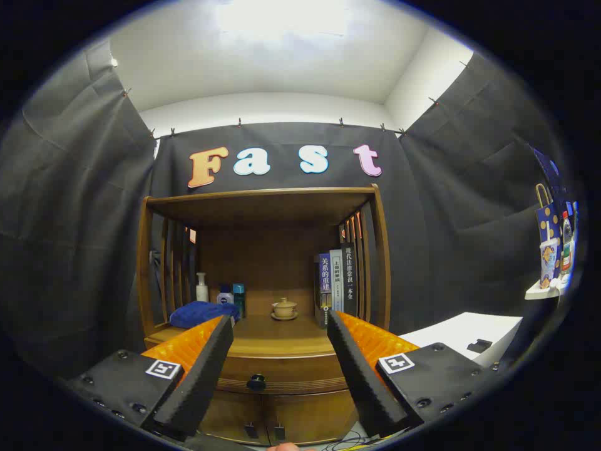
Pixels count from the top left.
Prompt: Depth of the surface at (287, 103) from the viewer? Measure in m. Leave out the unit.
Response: 1.75

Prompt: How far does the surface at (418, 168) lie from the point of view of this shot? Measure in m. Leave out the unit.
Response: 1.32

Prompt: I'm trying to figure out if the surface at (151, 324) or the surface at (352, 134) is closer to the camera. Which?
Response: surface at (151, 324)

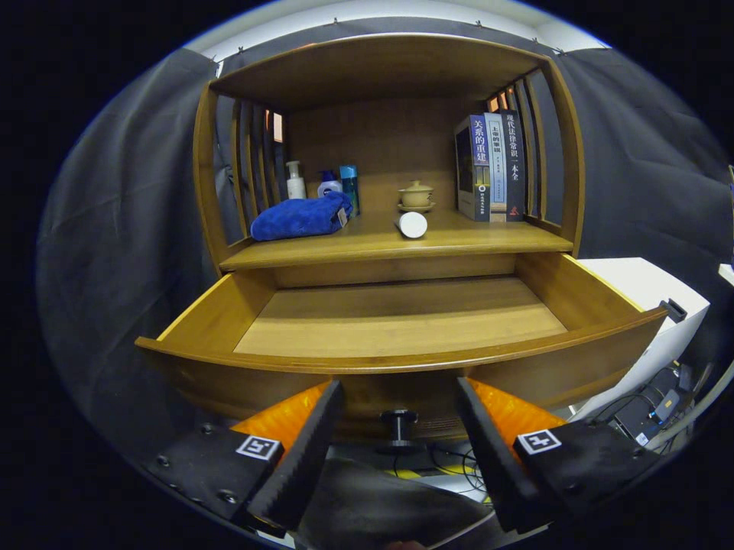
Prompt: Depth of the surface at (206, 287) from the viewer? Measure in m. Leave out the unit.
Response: 0.87

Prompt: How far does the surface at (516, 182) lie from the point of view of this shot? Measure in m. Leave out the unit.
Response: 0.38

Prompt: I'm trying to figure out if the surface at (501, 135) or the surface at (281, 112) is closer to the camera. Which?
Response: surface at (501, 135)

